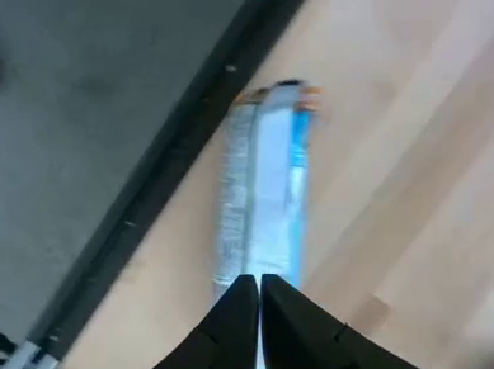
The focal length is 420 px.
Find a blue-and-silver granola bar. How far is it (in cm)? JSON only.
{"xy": [266, 179], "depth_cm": 15.7}
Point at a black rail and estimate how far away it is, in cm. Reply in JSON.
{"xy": [159, 171], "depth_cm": 18.0}
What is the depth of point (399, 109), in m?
0.173
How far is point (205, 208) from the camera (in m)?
0.181
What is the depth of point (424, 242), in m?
0.179
